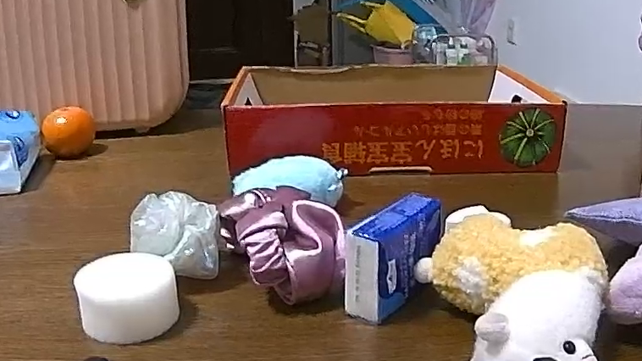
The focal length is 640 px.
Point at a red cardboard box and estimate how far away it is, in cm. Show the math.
Location: (360, 117)
Edge pixels: (225, 122), (565, 117)
Size in the image = sqrt((565 - 225)**2 + (122 - 117)**2) = 340 px
Physical size ~ 32.4 cm
Depth = focal length * physical size / size in the image = 640 * 32.4 / 340 = 61.0 cm
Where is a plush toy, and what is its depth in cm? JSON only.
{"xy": [483, 255], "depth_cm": 34.0}
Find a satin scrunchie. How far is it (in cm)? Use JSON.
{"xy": [290, 236], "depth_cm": 38.6}
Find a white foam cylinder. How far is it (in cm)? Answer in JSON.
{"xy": [130, 301], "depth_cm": 33.6}
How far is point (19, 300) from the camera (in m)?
0.39
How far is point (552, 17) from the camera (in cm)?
172.8
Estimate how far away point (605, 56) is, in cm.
143.5
